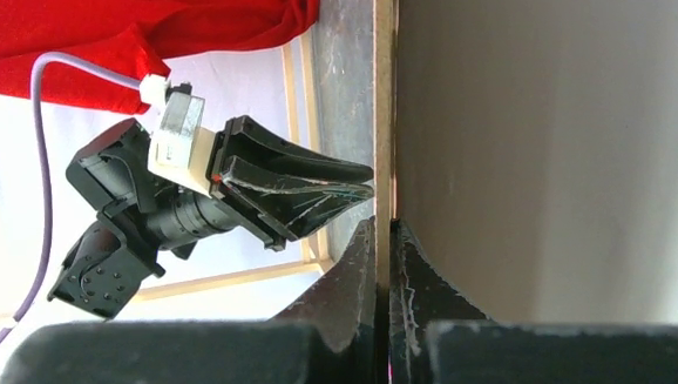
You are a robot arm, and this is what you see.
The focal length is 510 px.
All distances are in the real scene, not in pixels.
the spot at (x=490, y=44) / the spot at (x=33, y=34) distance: 0.53 meters
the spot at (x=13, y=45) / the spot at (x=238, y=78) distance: 0.27 meters
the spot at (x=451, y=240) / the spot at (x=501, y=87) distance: 0.12 meters
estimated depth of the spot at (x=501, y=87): 0.25 meters
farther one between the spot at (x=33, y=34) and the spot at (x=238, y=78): The spot at (x=238, y=78)
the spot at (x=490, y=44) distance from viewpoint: 0.25 meters
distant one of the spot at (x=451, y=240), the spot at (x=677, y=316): The spot at (x=451, y=240)
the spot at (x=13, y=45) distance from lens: 0.57 meters
